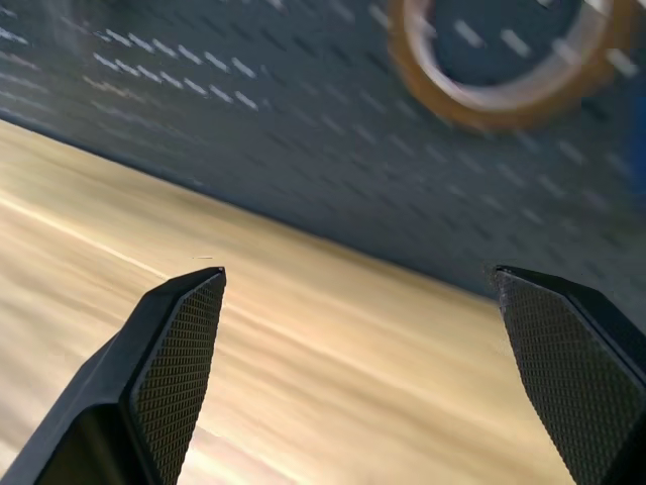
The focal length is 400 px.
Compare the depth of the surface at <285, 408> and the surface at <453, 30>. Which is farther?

The farther one is the surface at <285, 408>.

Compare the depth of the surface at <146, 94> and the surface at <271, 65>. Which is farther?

The farther one is the surface at <146, 94>.

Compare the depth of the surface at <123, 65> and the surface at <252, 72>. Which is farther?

The farther one is the surface at <123, 65>.

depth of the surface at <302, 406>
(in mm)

The camera is 251 millimeters from the surface at <302, 406>.

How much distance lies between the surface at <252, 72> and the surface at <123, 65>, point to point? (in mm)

Straight line: 126 millimeters.

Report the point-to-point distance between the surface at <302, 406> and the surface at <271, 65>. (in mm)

Estimated: 221 millimeters.

